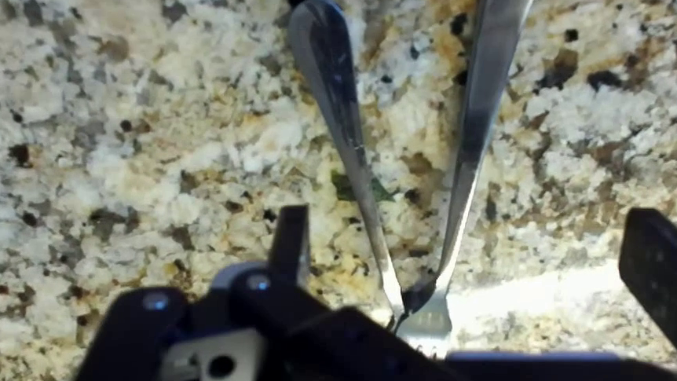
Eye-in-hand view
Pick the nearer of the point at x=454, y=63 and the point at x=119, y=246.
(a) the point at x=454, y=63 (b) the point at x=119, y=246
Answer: a
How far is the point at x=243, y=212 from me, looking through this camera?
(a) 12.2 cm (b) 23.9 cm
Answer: b
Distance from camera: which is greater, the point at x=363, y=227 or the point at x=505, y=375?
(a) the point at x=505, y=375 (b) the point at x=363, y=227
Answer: b
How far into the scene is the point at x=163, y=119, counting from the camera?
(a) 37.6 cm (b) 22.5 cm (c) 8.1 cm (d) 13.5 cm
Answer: b
